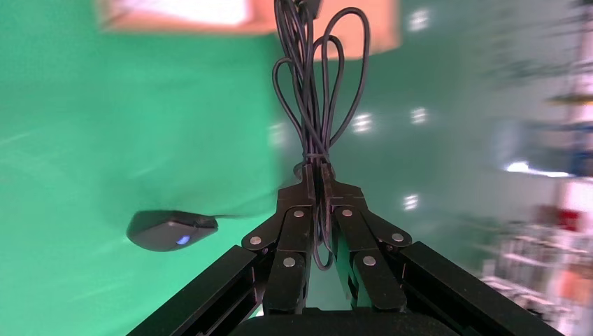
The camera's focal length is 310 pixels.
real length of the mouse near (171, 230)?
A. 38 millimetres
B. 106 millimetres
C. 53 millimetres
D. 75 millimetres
B

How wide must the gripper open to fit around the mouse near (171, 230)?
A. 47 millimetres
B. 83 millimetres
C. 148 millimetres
A

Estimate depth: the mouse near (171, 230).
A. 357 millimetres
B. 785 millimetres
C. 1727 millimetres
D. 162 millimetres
A

